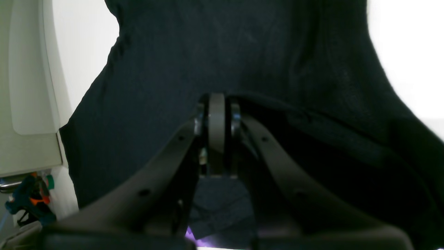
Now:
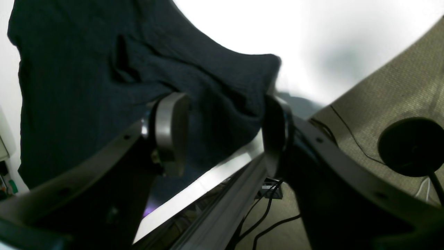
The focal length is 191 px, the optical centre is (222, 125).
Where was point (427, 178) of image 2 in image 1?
out of view
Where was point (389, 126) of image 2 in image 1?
out of view
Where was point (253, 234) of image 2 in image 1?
out of view
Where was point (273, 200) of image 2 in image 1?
out of view
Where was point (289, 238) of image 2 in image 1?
out of view
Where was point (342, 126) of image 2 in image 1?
out of view
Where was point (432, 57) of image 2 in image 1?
out of view
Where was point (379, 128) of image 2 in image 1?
out of view
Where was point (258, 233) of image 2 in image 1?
out of view
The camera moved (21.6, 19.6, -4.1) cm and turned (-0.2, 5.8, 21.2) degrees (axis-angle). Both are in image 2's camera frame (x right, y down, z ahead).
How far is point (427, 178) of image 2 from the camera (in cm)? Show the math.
Match in image 1: out of view, so can't triangulate
Depth ≈ 66.8 cm
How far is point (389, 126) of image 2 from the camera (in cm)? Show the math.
Match in image 1: out of view, so can't triangulate
Depth ≈ 68.1 cm
